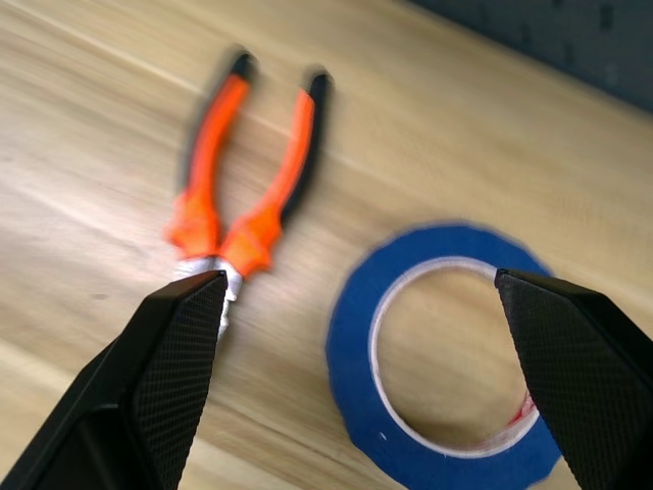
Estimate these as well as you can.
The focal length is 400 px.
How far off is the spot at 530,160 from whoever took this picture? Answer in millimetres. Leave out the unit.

205

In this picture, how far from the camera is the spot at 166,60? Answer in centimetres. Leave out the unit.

19.2

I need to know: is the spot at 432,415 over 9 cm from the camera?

Yep

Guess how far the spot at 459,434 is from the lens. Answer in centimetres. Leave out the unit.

16.6

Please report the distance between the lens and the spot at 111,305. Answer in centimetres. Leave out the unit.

16.5

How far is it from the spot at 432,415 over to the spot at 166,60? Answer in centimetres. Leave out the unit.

20.3

